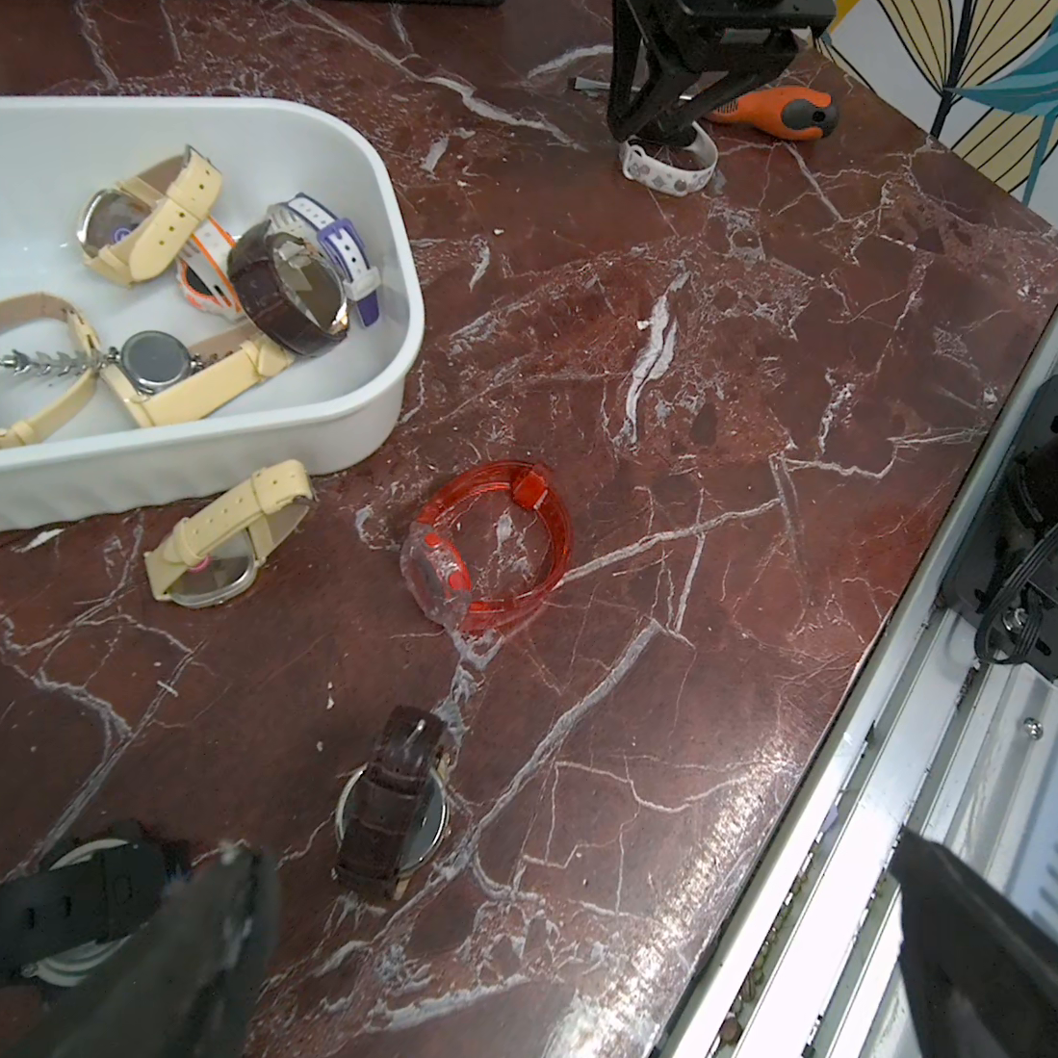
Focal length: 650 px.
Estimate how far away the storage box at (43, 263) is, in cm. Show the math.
Real size ≈ 17.1 cm
Opposite edges: (43, 98), (43, 525)
Apparent size = 525 − 98 = 427 px
Distance from the camera = focal length × real size ÷ apparent size = 650 × 17.1 ÷ 427 = 26.0 cm
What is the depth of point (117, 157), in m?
0.293
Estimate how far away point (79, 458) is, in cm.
21.9
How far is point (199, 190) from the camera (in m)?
0.283
